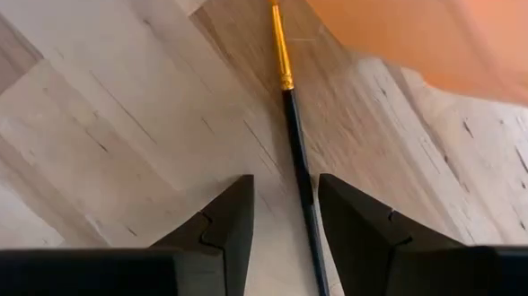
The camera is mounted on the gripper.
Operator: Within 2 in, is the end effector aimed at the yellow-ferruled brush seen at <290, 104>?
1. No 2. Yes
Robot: 2
